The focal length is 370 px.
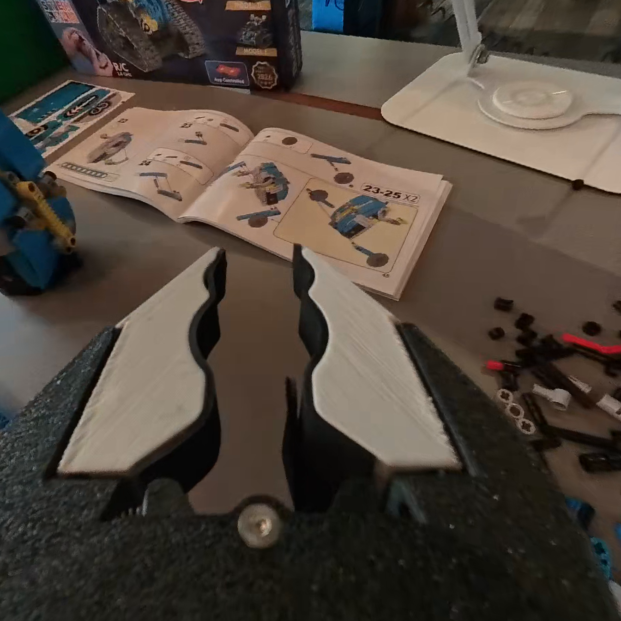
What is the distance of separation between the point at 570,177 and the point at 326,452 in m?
0.324

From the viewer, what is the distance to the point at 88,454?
62 mm

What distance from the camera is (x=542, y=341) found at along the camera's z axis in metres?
0.225

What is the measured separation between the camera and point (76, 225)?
0.295m

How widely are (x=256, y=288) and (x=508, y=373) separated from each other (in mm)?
155

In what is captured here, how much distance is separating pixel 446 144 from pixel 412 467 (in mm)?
338

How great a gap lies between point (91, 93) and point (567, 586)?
0.582m

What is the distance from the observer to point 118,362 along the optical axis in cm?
7.9

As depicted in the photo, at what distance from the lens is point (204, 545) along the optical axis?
0.050 meters

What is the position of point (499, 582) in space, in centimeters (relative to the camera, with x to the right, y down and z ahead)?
(2.3, 3.3, 5.2)

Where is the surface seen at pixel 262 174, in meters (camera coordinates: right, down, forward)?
(-0.042, -0.115, 0.302)

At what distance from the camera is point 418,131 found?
1.150 ft

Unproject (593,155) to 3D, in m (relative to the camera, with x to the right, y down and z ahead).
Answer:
(0.217, -0.124, 0.316)

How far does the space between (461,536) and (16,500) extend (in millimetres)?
67

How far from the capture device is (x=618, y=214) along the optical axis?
285 millimetres

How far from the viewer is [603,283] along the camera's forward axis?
25.2 centimetres

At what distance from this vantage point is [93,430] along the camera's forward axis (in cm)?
6.6
